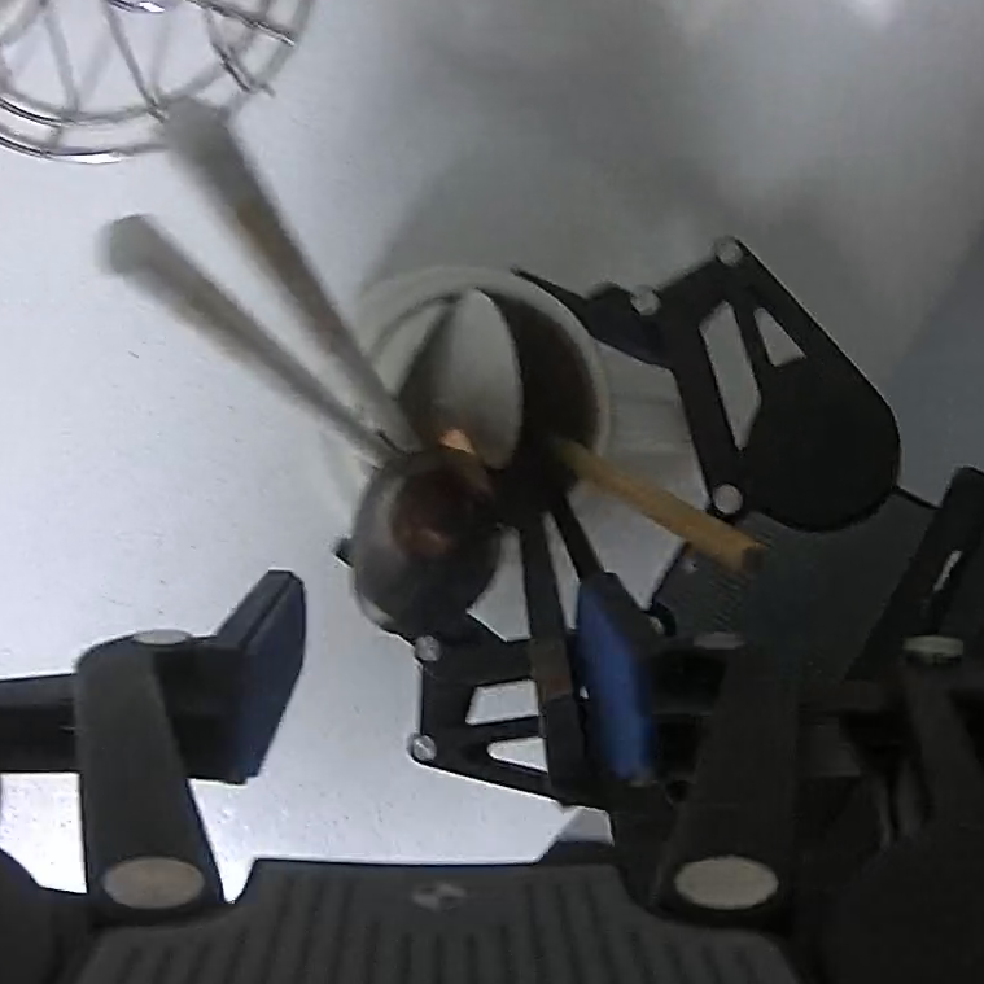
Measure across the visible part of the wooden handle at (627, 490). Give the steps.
Physical size ≈ 5.9 cm
Edges: (552, 448), (754, 562)
Apparent size = sqrt((754 - 552)^2 + (562 - 448)^2) = 232 px
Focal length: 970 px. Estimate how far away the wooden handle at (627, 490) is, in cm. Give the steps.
Depth = focal length * physical size / apparent size = 970 * 5.9 / 232 = 24.7 cm
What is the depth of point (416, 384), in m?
0.233
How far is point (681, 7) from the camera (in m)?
0.399
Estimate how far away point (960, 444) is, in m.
0.452
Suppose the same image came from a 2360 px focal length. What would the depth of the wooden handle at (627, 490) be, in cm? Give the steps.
Depth = focal length * physical size / apparent size = 2360 * 5.9 / 232 = 60.0 cm
